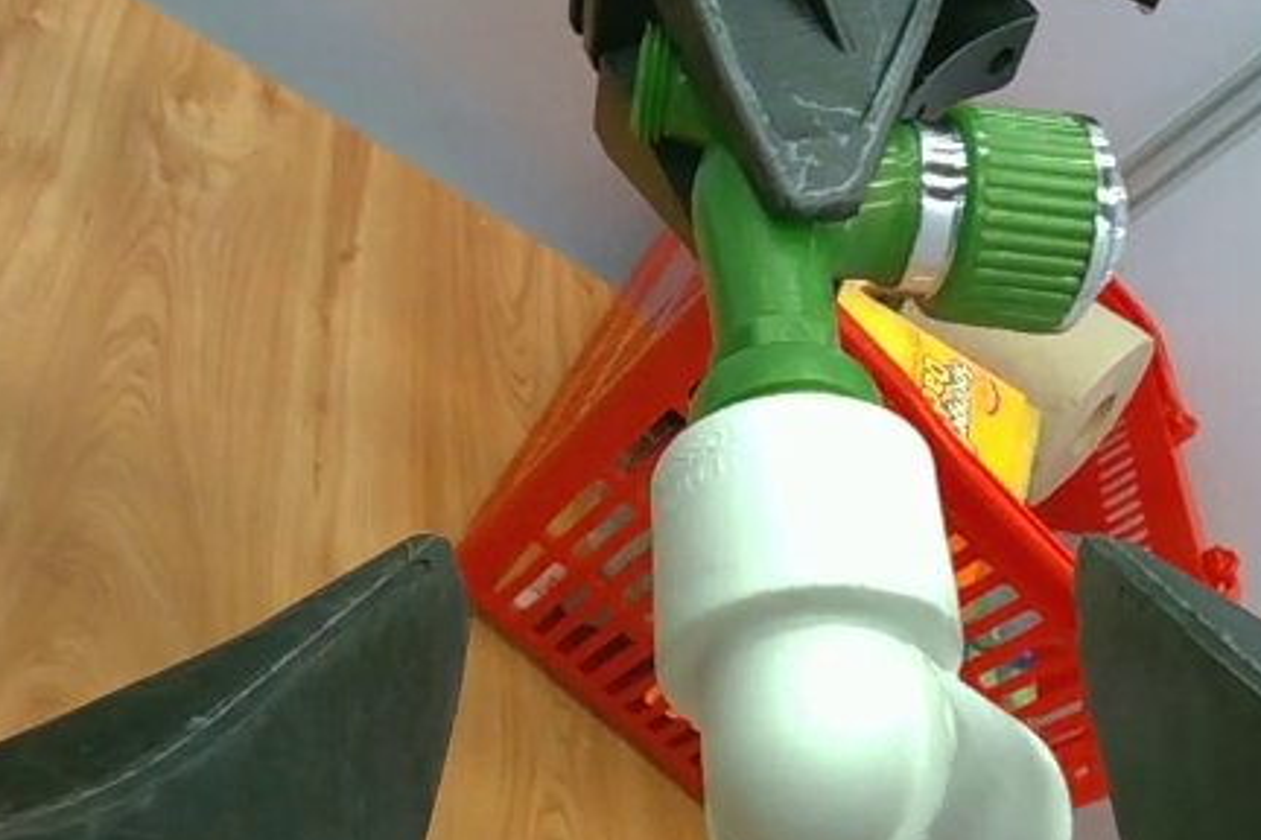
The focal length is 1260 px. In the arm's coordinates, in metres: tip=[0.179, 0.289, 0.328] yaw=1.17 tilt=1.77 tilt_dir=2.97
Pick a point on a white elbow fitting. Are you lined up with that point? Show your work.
White elbow fitting: at (882, 783)
Going straight down, the gripper lands at: (731, 578)
Gap right in the picture: about 0.012 m
Gap up in the picture: about -0.029 m
Picture right, in the arm's axes = (cos(yaw), sin(yaw)) = (cos(1.17), sin(1.17)) = (0.390, 0.921)
Picture up, in the arm's axes = (-sin(yaw), cos(yaw)) = (-0.921, 0.390)
Move = gap right * picture right + gap up * picture up = 0.012 * (0.390, 0.921) + (-0.029) * (-0.921, 0.390) = (0.031, 0.000) m
Target = tip + move = (0.179, 0.289) + (0.031, 0.000) = (0.210, 0.289) m
Distance to move = sqrt(0.031^2 + 0.000^2) = 0.031 m
Lined up (within 0.02 m)? 0.031 >= 0.02, so no
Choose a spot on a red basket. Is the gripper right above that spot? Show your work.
Red basket: at (558, 538)
Going straight down, the gripper lands at: (731, 578)
Gap right in the picture: about 0.105 m, after correcting for the viewing angle (in raw pixels, the point is left of the landing spot)
Gap up in the picture: about 0.303 m
Picture right, in the arm's axes = (cos(yaw), sin(yaw)) = (cos(1.17), sin(1.17)) = (0.390, 0.921)
Picture up, in the arm's axes = (-sin(yaw), cos(yaw)) = (-0.921, 0.390)
Move = gap right * picture right + gap up * picture up = 0.105 * (0.390, 0.921) + 0.303 * (-0.921, 0.390) = (-0.238, 0.215) m
Target = tip + move = (0.179, 0.289) + (-0.238, 0.215) = (-0.059, 0.504) m
Distance to move = sqrt((-0.238)^2 + 0.215^2) = 0.321 m
Lined up (within 0.02 m)? 0.321 >= 0.02, so no
